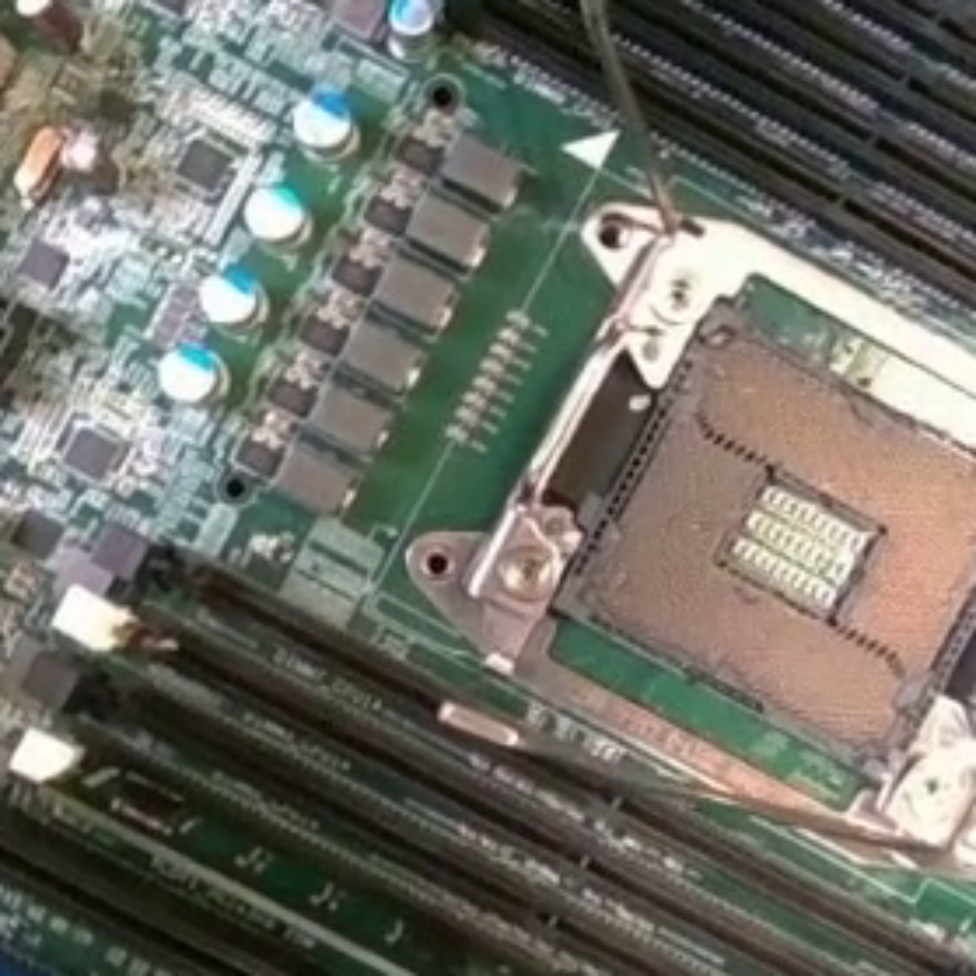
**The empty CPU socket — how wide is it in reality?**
5.8 centimeters

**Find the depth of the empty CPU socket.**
21.0 centimeters

